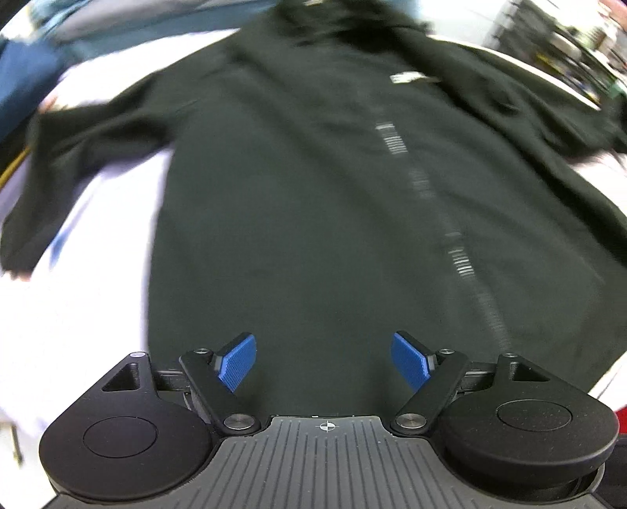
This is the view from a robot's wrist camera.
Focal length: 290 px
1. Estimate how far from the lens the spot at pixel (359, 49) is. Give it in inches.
13.6in
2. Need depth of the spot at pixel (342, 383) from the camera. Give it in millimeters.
192mm
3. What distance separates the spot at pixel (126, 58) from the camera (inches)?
13.0in
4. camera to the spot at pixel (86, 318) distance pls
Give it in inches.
8.0in
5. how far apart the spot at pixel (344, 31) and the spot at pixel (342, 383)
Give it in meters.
0.453m
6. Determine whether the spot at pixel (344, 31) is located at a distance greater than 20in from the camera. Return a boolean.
false
